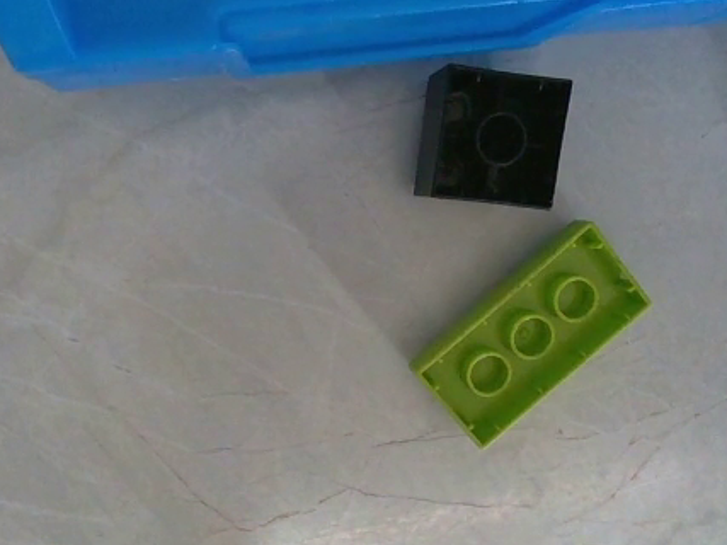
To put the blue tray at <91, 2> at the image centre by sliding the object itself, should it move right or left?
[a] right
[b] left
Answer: a
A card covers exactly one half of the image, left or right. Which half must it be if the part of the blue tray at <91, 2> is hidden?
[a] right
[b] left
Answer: b
